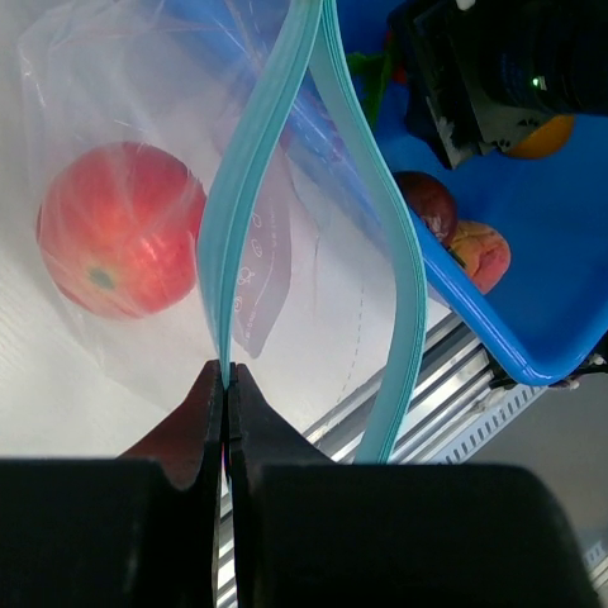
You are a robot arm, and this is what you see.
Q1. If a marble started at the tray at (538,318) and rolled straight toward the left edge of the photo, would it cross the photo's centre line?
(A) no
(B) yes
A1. (B) yes

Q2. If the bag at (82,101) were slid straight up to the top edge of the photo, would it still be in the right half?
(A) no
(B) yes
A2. (A) no

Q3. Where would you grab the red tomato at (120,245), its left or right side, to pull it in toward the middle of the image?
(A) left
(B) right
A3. (B) right

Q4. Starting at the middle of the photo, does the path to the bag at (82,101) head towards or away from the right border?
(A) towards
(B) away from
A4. (B) away from

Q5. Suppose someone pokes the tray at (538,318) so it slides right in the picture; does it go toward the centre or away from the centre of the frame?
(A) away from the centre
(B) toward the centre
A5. (A) away from the centre

